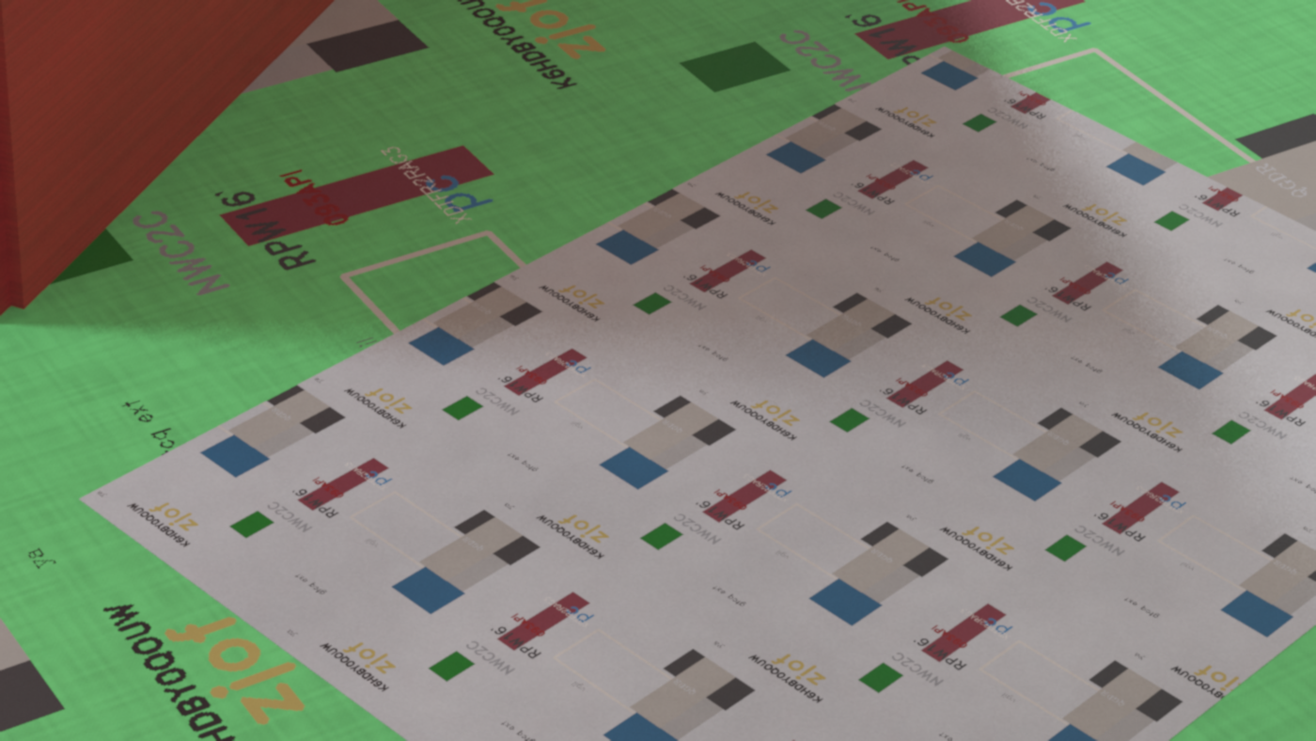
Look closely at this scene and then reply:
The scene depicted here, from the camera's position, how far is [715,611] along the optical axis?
670mm

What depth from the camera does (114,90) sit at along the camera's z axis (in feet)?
2.490

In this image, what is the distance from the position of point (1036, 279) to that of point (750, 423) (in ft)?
0.317

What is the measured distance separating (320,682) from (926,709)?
0.124m

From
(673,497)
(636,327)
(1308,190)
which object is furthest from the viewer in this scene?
(1308,190)

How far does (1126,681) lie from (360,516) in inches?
6.62

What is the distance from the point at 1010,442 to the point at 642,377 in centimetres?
8.6

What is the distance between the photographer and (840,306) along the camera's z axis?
0.765 meters

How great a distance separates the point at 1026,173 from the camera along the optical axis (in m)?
0.818

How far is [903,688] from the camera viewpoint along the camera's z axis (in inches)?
25.72

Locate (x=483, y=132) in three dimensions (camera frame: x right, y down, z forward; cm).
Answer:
(-4.5, -6.2, 82.0)

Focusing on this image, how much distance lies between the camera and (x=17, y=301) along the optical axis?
74.4cm

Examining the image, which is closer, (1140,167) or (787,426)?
(787,426)

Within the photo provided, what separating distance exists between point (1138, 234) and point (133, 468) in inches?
10.35

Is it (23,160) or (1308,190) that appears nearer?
(23,160)

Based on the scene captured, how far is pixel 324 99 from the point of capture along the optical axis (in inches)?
32.63

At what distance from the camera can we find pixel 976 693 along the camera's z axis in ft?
2.144

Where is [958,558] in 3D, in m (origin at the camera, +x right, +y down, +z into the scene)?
(0.065, 0.041, 0.689)

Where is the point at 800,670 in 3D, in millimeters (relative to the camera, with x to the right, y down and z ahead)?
(30, 62, 656)

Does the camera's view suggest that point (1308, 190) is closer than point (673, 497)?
No

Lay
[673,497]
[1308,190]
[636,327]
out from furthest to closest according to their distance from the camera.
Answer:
[1308,190] > [636,327] > [673,497]

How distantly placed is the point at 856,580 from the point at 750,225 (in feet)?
0.455

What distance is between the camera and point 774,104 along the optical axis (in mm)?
839
